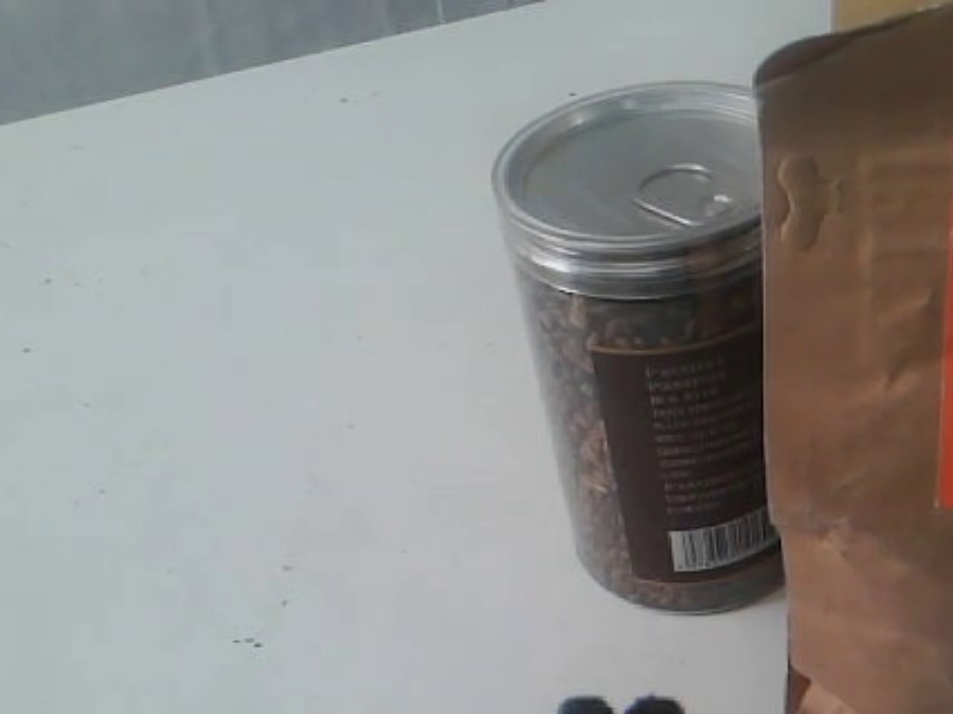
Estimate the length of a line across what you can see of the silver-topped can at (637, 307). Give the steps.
Physical size ~ 13.8 cm
Edge pixels: (616, 89), (666, 609)
Size in pixels = sqrt((666 - 616)**2 + (609 - 89)**2) = 522 px
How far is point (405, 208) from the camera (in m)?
0.52
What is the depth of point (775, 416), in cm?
20.4
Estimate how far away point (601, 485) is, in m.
0.28
